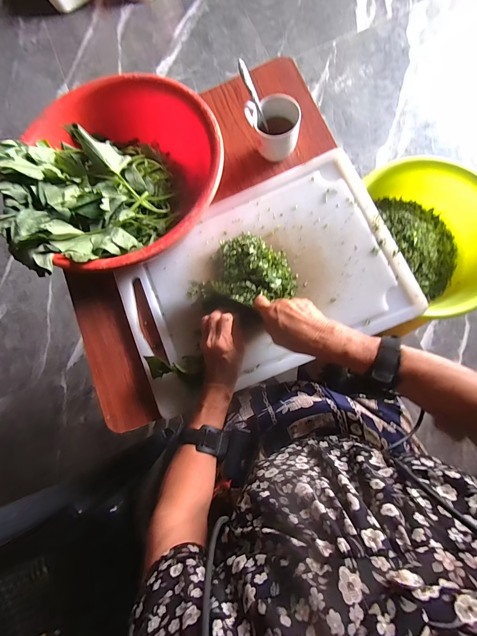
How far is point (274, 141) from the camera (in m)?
0.49
